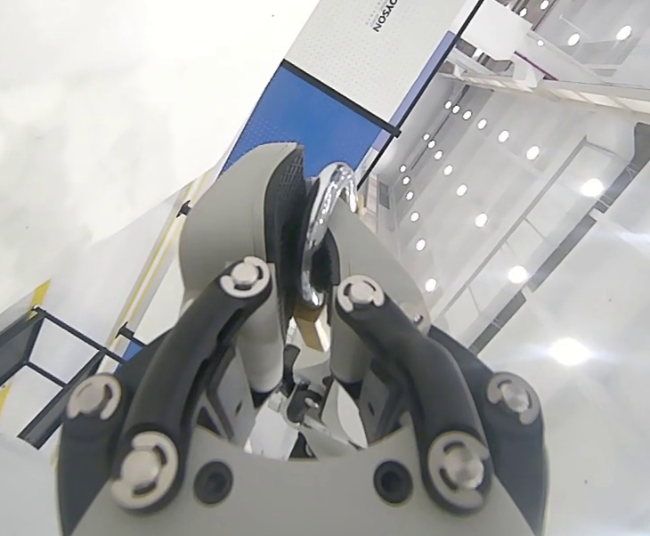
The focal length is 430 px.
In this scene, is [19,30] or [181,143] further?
[181,143]

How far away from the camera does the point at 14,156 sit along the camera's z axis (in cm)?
18.8

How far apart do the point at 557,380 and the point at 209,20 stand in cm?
834.0

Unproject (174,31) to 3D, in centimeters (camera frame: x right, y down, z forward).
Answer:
(-9.3, -14.5, 23.9)

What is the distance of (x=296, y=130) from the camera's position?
317.5 centimetres

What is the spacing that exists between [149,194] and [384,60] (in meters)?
2.792

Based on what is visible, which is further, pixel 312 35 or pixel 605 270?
pixel 605 270

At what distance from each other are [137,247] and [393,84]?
2.287m

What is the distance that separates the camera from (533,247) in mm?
8567

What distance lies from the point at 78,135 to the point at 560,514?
8.237m

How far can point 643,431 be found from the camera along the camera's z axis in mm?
6153

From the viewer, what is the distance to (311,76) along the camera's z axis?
2.957 metres

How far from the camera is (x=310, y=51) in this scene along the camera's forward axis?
2878mm

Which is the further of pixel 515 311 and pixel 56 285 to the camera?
pixel 515 311

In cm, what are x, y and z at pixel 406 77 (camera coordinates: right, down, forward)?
(57.9, -132.8, 282.0)

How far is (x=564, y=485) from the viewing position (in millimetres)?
6767

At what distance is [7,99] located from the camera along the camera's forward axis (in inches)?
6.19
